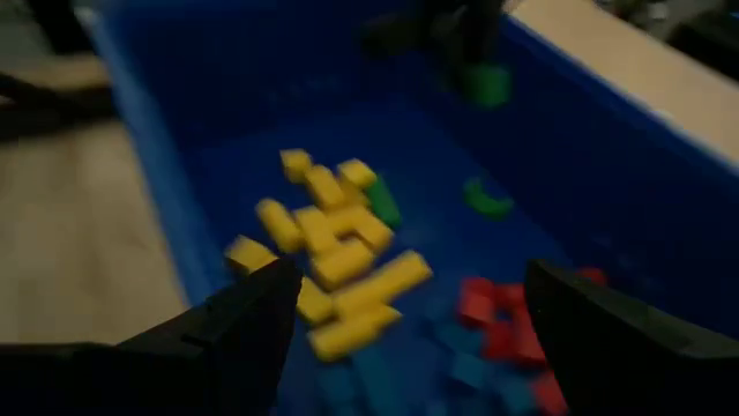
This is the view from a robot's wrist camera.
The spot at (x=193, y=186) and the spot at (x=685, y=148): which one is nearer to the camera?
The spot at (x=685, y=148) sits closer.
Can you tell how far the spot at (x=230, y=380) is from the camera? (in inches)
It's roughly 2.6 inches from the lens.
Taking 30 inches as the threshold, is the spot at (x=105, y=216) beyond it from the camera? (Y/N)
N.
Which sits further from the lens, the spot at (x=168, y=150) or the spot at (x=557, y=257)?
The spot at (x=557, y=257) is the more distant one.
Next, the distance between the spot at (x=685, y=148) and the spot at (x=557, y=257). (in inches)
Around 7.7 inches.
